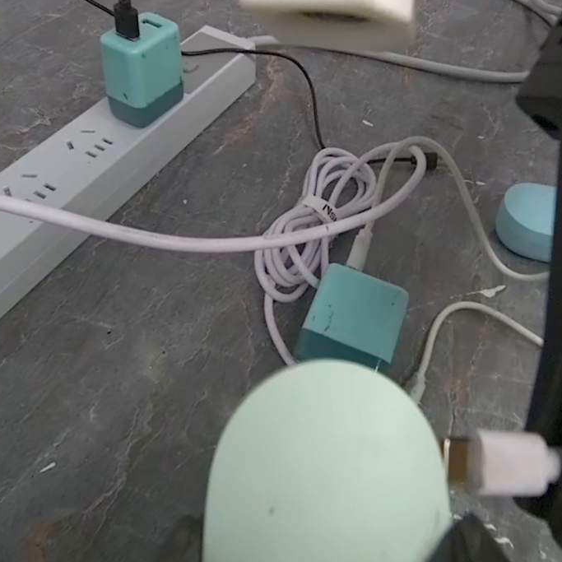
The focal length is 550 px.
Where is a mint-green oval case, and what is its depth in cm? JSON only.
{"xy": [324, 532], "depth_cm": 8.2}
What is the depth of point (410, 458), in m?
0.087
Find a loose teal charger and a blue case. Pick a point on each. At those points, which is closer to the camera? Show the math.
Loose teal charger: pixel (350, 320), depth ≈ 24.3 cm
Blue case: pixel (523, 233), depth ≈ 30.9 cm
Depths: 24.3 < 30.9
Answer: loose teal charger
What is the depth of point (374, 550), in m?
0.082
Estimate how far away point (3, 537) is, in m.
0.204
